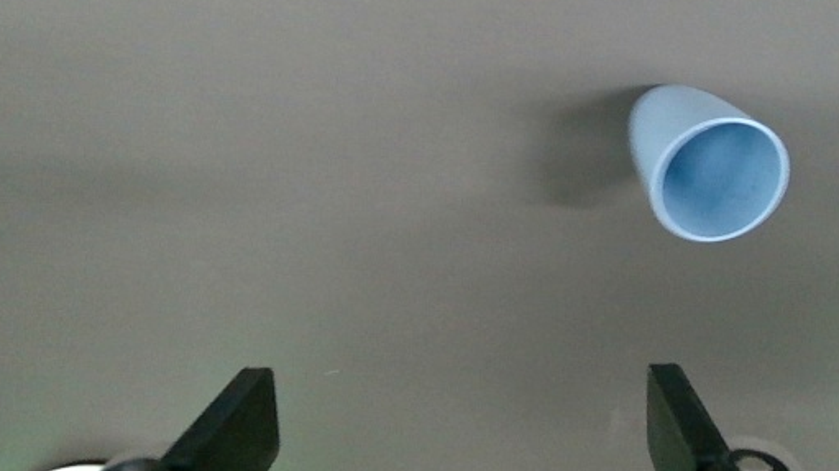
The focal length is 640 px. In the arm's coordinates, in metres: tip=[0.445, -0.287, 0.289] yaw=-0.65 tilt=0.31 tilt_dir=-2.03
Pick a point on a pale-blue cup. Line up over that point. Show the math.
Pale-blue cup: at (683, 174)
Spot straight below the gripper: (461, 94)
Gap right in the picture ≈ 0.152 m
Gap up in the picture ≈ -0.056 m
Picture right, in the arm's axes = (cos(yaw), sin(yaw)) = (cos(-0.65), sin(-0.65)) = (0.796, -0.605)
Picture up, in the arm's axes = (-sin(yaw), cos(yaw)) = (0.605, 0.796)
Move = gap right × picture right + gap up × picture up = 0.152 × (0.796, -0.605) + (-0.056) × (0.605, 0.796) = (0.087, -0.137) m
Target = tip + move = (0.445, -0.287) + (0.087, -0.137) = (0.532, -0.424) m
Distance to move = √(0.087² + (-0.137)²) = 0.162 m
Lined up to begin with (within 0.02 m)? 0.162 ≥ 0.02, so no
